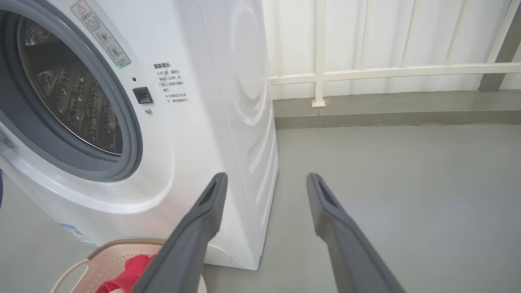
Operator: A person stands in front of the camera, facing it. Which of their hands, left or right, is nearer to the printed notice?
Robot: right
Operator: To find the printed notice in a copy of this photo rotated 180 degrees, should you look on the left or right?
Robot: right
